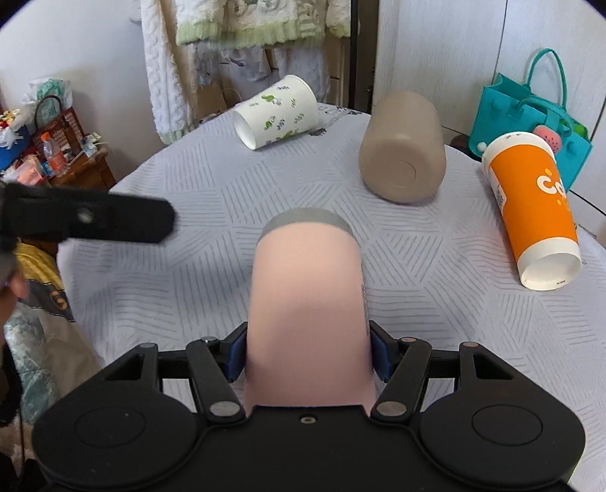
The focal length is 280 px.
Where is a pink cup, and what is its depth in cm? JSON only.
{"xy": [306, 302], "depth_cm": 10.9}
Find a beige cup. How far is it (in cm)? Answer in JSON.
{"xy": [403, 148], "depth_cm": 18.8}
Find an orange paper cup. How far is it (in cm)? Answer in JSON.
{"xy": [530, 211], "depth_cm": 16.6}
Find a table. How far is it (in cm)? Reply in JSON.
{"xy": [189, 211], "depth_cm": 23.3}
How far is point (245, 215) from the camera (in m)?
0.23
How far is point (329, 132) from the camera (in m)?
0.31
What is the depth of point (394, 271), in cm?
19.2
